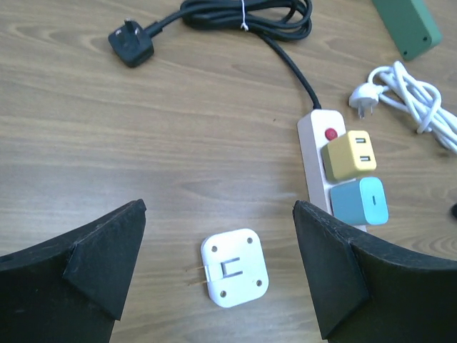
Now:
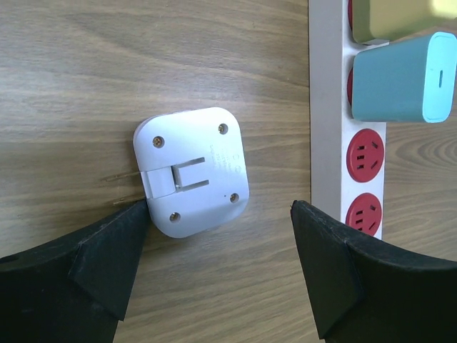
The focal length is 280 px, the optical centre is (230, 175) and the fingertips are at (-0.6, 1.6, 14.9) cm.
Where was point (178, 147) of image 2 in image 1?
[225, 251]
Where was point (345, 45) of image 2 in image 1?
[324, 183]
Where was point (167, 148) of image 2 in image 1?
[218, 252]
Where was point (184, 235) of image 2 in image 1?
[229, 305]
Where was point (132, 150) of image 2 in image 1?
[200, 254]
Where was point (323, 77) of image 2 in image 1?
[317, 200]
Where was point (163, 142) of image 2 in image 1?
[217, 249]
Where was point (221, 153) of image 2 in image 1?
[249, 255]
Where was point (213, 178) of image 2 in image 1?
[245, 270]
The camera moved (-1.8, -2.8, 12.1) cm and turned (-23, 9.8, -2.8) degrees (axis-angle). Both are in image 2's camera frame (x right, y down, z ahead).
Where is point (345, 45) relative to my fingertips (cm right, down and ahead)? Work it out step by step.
Match in image 1: (324, 183)
Lens distortion: small
Without the rotation = (324, 183) rotated by (23, -9.8, 2.8) degrees = (279, 71)
Parallax in x = 279 − 345 = -66 px
Pixels from centre = 279 − 230 = 49 px
Depth = (focal length × move right − pixels from centre × move ahead) / parallax = (280 × (-1.8) − 49 × 12.1) / (-66) = (-504 − 592.9) / (-66) = -1096.9 / (-66) = 16.6 cm
Right of the camera = (x − centre x) × depth / focal length = (345 − 230) × 16.6 / 280 = 6.8 cm
Down from the camera = (y − centre y) × depth / focal length = (45 − 175) × 16.6 / 280 = -7.7 cm
From the fingertips = (right, down, depth) − fingertips = (6.8, -7.7, 16.6) − (-0.6, 1.6, 14.9) = (7.4, -9.3, 1.7) cm
Between the fingers? no
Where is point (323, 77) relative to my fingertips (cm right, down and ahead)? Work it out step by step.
Match in image 1: (317, 200)
Lens distortion: small
Without the rotation = (317, 200) rotated by (23, -9.8, 2.8) degrees = (270, 89)
Parallax in x = 270 − 323 = -53 px
Pixels from centre = 270 − 230 = 40 px
Depth = (focal length × move right − pixels from centre × move ahead) / parallax = (280 × (-1.8) − 40 × 12.1) / (-53) = (-504 − 484) / (-53) = -988 / (-53) = 18.6 cm
Right of the camera = (x − centre x) × depth / focal length = (323 − 230) × 18.6 / 280 = 6.2 cm
Down from the camera = (y − centre y) × depth / focal length = (77 − 175) × 18.6 / 280 = -6.5 cm
From the fingertips = (right, down, depth) − fingertips = (6.2, -6.5, 18.6) − (-0.6, 1.6, 14.9) = (6.8, -8.1, 3.7) cm
Between the fingers? no
